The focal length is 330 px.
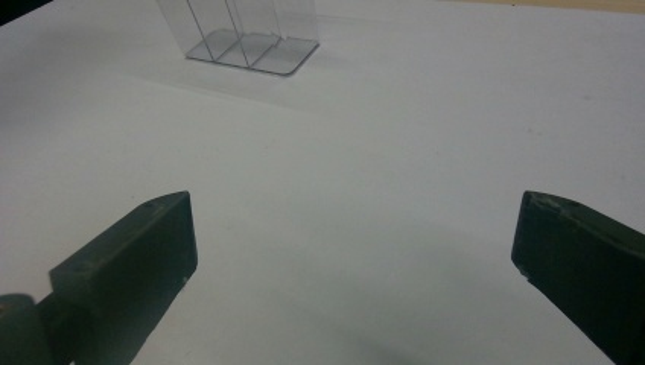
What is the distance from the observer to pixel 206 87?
0.286 meters

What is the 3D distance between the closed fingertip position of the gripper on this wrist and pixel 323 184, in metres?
0.088

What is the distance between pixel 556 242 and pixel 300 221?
0.424 ft

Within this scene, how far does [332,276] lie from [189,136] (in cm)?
15.6

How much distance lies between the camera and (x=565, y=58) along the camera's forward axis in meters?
0.245

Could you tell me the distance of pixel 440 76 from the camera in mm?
252

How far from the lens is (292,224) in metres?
0.185

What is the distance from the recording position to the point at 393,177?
197 mm

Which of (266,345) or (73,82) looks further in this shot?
(73,82)

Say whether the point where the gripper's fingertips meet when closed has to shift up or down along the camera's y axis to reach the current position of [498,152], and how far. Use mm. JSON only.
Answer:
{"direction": "up", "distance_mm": 24}

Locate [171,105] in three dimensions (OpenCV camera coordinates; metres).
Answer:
(-0.126, -0.064, 0.276)

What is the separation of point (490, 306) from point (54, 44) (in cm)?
51.0

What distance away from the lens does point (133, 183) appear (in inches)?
8.77

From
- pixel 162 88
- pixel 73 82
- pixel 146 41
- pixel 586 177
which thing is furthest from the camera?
pixel 146 41

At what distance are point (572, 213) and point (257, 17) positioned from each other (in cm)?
24.2

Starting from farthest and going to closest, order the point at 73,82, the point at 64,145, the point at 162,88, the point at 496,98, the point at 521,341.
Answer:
the point at 73,82 > the point at 162,88 > the point at 64,145 > the point at 496,98 > the point at 521,341

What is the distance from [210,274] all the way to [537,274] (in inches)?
5.74

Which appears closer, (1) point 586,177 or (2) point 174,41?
(1) point 586,177

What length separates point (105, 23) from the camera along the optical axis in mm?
411

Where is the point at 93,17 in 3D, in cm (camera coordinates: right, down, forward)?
(-29.8, -21.5, 42.9)

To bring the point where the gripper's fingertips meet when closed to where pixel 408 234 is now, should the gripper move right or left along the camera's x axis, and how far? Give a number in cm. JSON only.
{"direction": "right", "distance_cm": 3.6}

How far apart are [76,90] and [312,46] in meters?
0.229

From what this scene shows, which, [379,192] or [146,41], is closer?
[379,192]

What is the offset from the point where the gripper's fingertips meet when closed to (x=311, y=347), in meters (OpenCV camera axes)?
(-0.014, 0.066, 0.031)

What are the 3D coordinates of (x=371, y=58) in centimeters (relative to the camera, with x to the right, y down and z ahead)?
(4.2, -10.4, 27.9)

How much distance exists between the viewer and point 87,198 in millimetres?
219

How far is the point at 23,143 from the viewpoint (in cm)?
26.9
